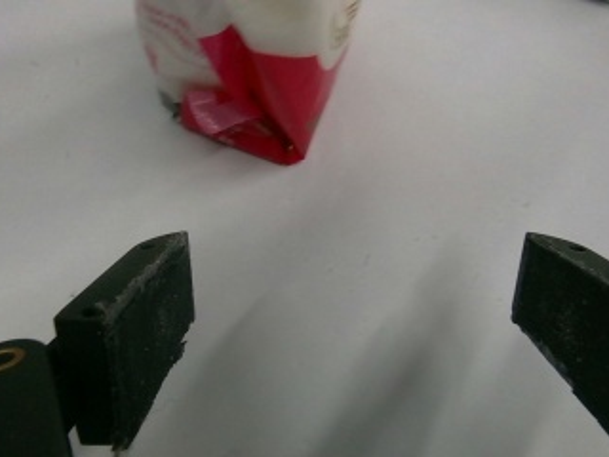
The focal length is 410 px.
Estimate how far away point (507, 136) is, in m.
0.172
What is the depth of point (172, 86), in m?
0.138
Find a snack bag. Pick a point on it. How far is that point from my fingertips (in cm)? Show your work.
Where the fingertips would meet: at (355, 252), depth ≈ 11.2 cm
Snack bag: at (246, 54), depth ≈ 10.3 cm
Forward = object depth - fingertip depth = 10.3 - 11.2 = -0.9 cm
Right of the fingertips ≈ -2.8 cm
Down from the fingertips ≈ -5.0 cm
Total distance = √(forward² + right² + down²) = √((-0.9)² + (-2.8)² + (-5.0)²) = 5.8 cm
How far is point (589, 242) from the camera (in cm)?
14.5
